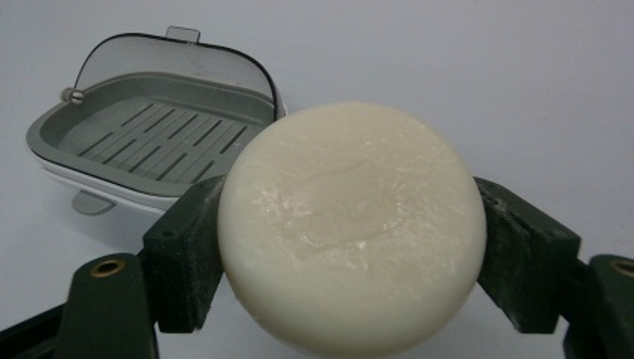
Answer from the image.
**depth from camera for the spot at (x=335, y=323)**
about 2.5 inches

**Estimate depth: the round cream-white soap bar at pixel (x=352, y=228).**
about 2.8 inches

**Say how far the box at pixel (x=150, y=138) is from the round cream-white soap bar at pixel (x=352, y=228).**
about 5.7 inches

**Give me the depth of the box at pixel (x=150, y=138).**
about 6.8 inches

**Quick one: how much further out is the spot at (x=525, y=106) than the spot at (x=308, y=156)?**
about 4.7 inches

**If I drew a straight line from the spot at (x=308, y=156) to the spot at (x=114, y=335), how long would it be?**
about 2.0 inches

